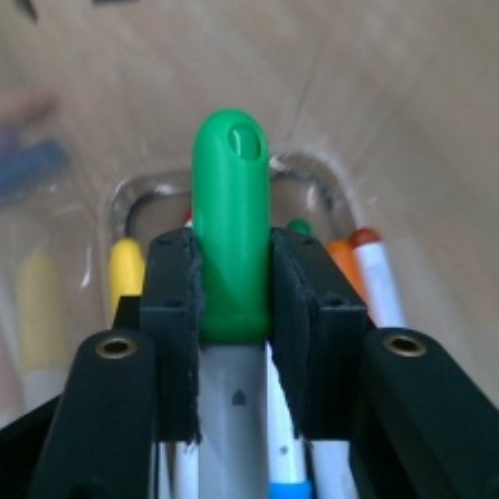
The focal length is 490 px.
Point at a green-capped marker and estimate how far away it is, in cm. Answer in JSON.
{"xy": [228, 159], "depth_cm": 10.8}
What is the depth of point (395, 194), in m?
0.23
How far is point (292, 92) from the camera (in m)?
0.22
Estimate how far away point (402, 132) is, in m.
0.20
